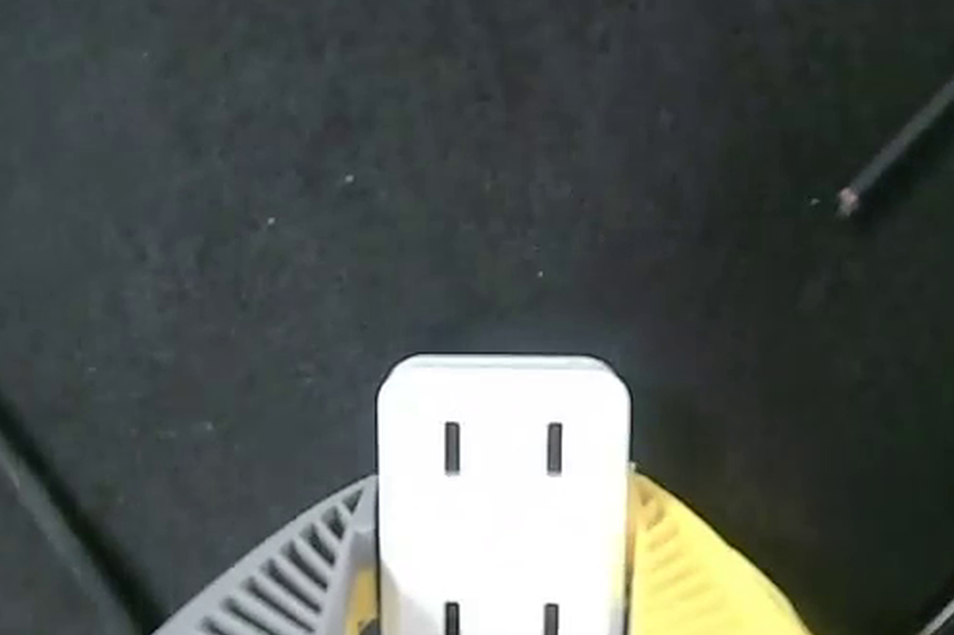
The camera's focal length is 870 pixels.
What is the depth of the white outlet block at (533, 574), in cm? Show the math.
Real size ≈ 2.9 cm
Opposite edges: (381, 574), (624, 574)
Apparent size = 624 - 381 = 243 px
Depth = focal length · real size / apparent size = 870 · 2.9 / 243 = 10.4 cm
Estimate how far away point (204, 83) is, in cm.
12.3
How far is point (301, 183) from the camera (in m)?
0.122
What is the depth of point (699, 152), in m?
0.115
